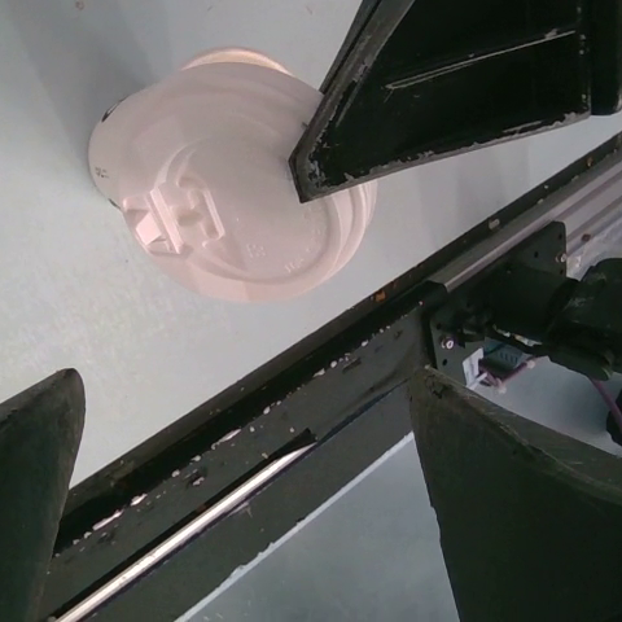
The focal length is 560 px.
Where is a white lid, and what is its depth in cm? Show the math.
Pixel: (193, 143)
Endpoints: (170, 77), (301, 293)
Size in the image = √((301 − 170)² + (293 − 77)²) = 253 px
Physical size ≈ 8.3 cm
Distance = focal length × physical size ÷ size in the image = 560 × 8.3 ÷ 253 = 18.4 cm
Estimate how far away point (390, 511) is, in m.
0.54
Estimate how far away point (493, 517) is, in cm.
9.8
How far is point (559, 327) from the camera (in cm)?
45.1
